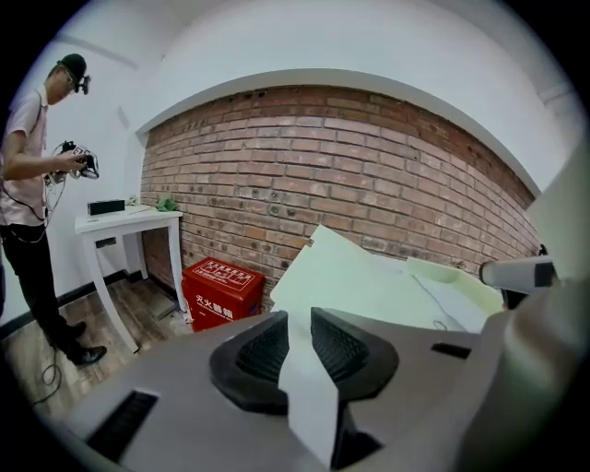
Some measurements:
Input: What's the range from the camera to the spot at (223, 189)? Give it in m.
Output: I'd estimate 0.627 m.
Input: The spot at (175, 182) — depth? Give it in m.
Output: About 0.698 m.
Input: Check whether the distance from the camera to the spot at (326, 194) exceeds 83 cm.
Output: no
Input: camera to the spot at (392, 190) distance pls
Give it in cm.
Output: Approximately 47.5 cm.
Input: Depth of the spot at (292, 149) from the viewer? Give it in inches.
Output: 20.8 in, roughly.
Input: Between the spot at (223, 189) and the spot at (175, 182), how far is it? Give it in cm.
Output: I get 44.4 cm.
